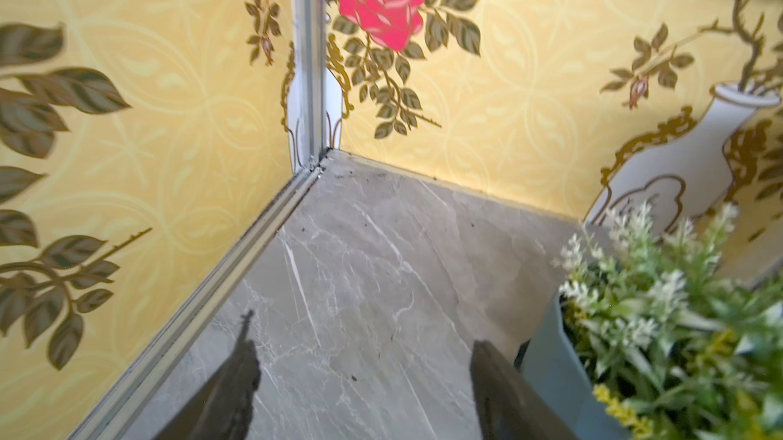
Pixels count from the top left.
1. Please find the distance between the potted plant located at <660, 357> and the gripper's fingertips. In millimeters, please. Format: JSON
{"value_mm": 164}
